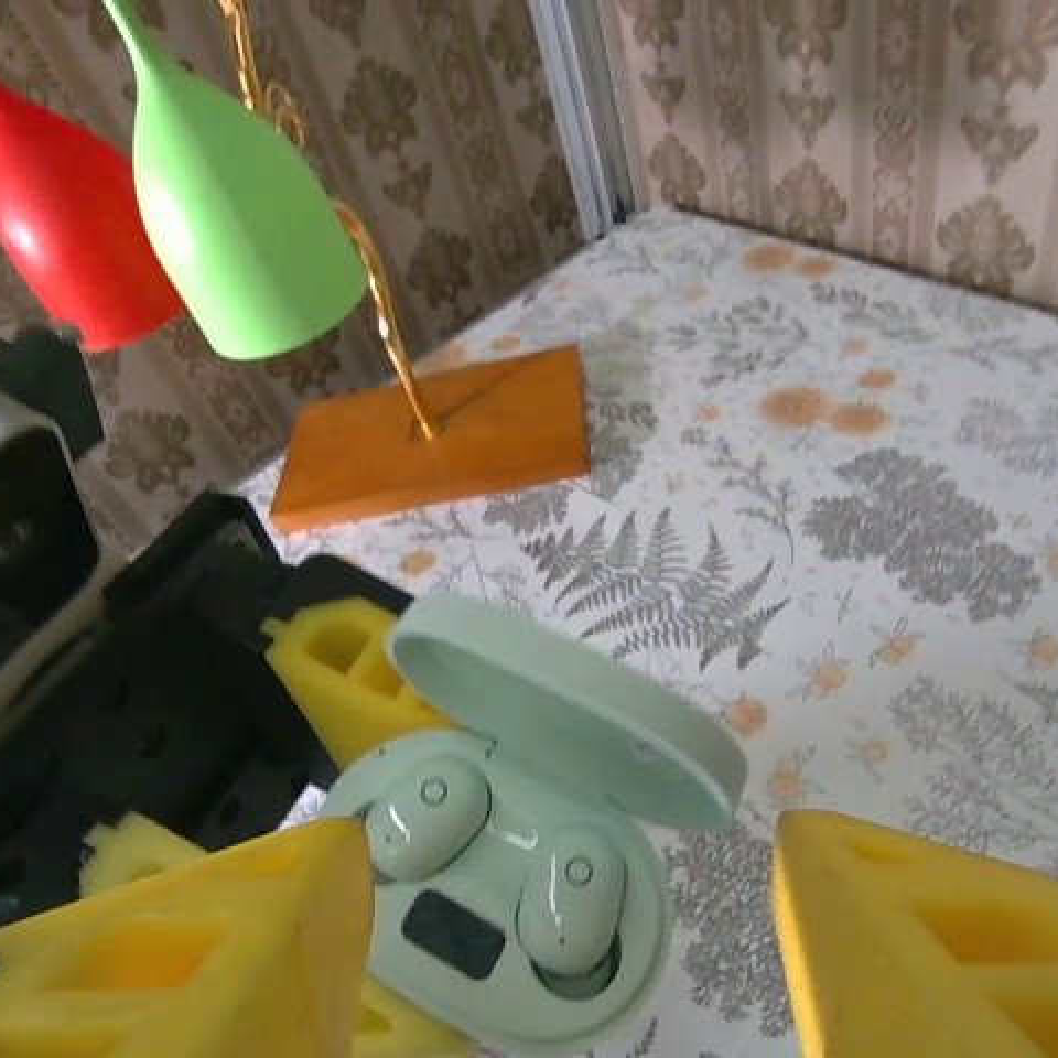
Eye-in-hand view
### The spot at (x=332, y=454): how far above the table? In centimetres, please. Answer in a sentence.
It's 1.8 centimetres up.

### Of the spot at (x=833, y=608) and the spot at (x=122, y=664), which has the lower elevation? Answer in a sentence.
The spot at (x=833, y=608) is lower.

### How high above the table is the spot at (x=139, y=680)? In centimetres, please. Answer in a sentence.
Its height is 24.6 centimetres.

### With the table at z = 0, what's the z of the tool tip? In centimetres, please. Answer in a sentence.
The drop is 26.8 centimetres.

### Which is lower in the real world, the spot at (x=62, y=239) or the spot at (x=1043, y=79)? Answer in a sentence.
It's the spot at (x=1043, y=79).

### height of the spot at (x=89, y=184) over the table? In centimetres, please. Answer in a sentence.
It's 23.9 centimetres up.

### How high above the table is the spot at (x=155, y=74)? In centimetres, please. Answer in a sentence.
Its height is 28.5 centimetres.

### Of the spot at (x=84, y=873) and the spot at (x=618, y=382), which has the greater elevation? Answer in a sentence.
It's the spot at (x=84, y=873).

